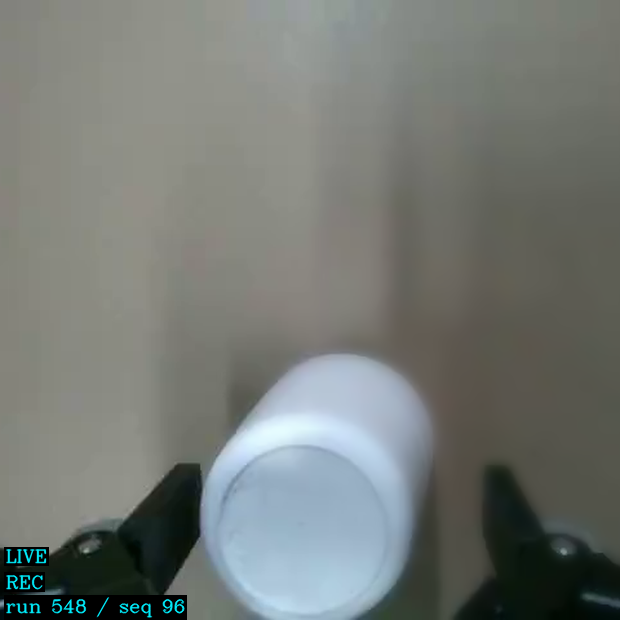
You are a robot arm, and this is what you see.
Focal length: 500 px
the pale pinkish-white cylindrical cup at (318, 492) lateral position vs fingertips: left 0.5 centimeters
